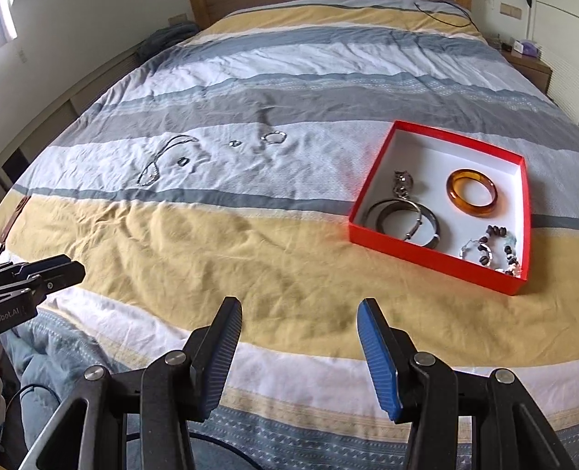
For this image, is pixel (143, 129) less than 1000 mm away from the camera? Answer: yes
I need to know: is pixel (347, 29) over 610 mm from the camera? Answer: yes
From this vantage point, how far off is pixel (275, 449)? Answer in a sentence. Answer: Seen from the camera, pixel (275, 449) lies at a depth of 189 mm.
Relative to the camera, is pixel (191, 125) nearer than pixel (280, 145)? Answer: no
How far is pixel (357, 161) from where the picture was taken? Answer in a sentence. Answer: The picture puts pixel (357, 161) at a depth of 386 mm.
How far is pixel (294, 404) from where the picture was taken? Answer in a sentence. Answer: From the lens, pixel (294, 404) is about 205 mm away.
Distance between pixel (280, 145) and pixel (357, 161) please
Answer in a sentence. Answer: The vector from pixel (280, 145) to pixel (357, 161) has a length of 131 mm.
